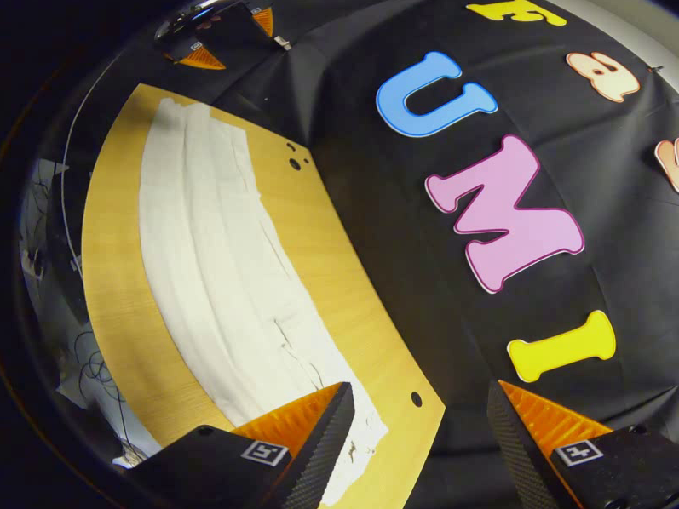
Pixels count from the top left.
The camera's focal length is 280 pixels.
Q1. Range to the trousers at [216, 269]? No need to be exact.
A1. approx. 0.43 m

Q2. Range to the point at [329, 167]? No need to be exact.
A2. approx. 0.98 m

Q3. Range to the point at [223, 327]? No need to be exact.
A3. approx. 0.38 m

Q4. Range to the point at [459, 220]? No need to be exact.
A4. approx. 0.66 m

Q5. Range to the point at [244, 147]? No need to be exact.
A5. approx. 0.71 m

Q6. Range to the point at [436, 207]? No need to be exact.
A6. approx. 0.70 m

